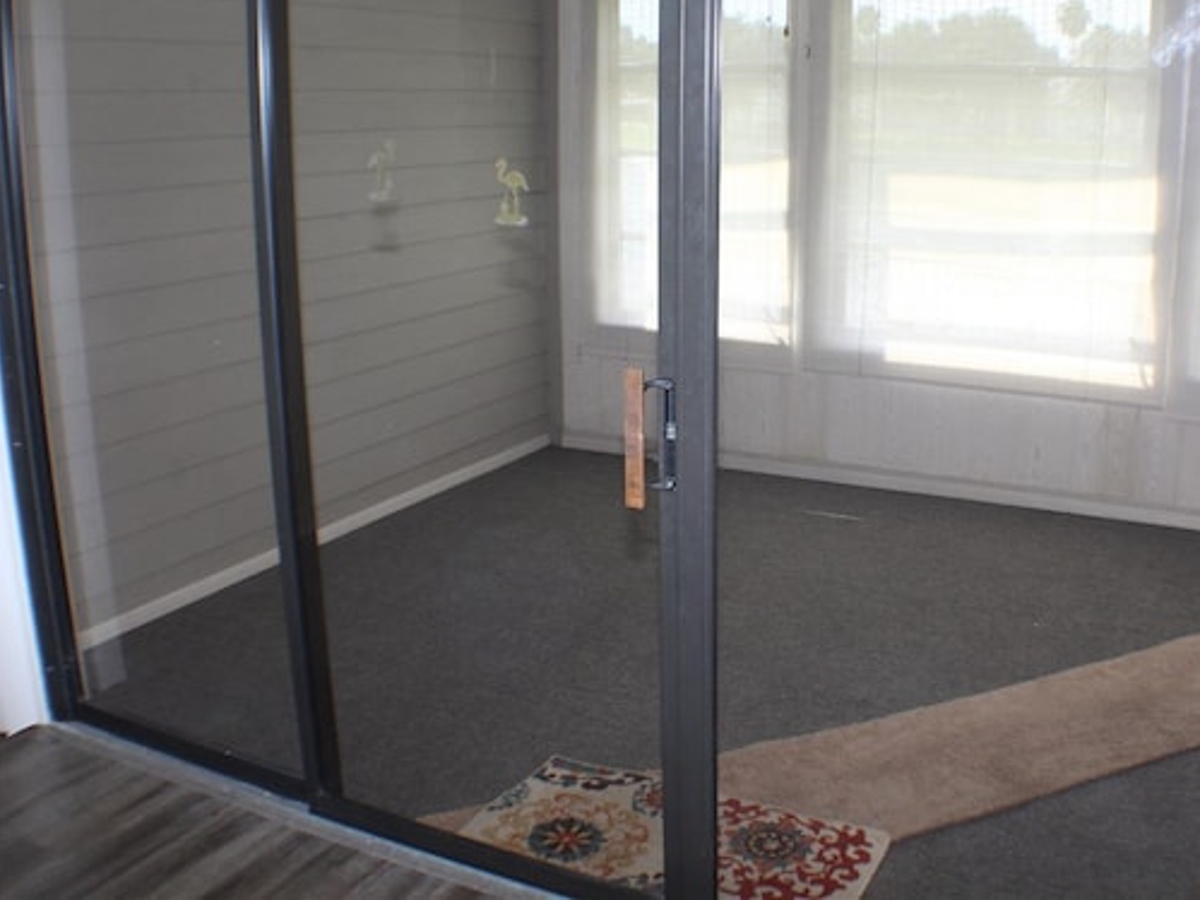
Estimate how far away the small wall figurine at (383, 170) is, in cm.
258.8
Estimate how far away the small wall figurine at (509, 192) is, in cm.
227.0
